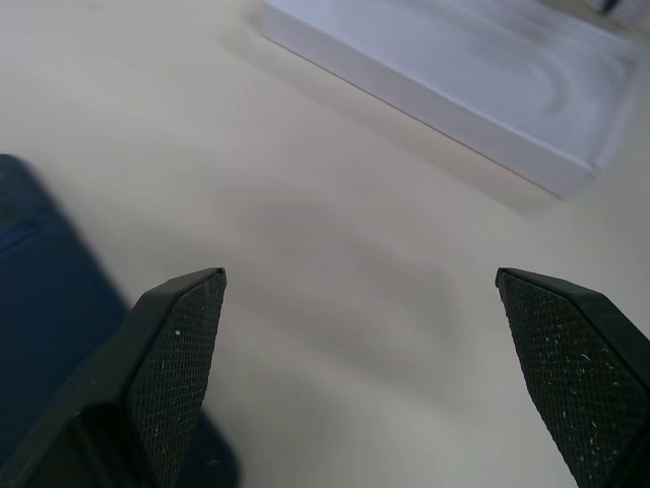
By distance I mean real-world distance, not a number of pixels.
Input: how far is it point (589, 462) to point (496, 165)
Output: 14.7 cm
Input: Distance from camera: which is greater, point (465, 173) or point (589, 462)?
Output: point (465, 173)
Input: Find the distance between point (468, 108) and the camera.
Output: 17.9 cm
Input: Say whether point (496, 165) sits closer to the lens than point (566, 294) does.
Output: no
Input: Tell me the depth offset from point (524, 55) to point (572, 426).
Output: -14.8 cm
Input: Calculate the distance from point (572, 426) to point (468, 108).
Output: 14.4 cm
